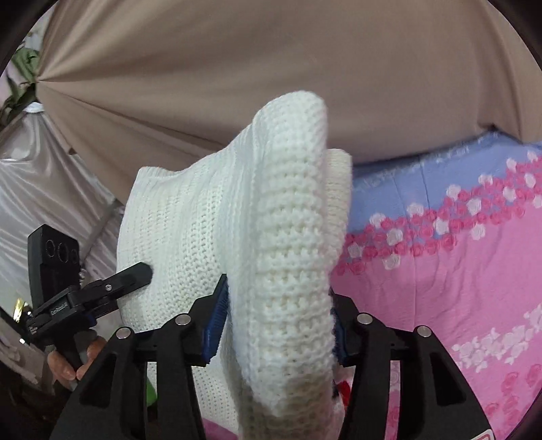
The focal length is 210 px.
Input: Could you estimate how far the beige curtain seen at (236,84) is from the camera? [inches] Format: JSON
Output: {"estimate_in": 14.2}
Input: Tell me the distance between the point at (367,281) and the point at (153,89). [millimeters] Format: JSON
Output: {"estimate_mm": 659}
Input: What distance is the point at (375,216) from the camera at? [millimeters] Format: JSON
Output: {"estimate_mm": 450}
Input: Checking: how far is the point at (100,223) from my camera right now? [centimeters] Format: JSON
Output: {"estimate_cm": 66.0}
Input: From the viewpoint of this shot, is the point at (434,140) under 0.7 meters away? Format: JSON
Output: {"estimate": true}
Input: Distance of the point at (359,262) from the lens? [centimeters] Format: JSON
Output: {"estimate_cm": 41.5}
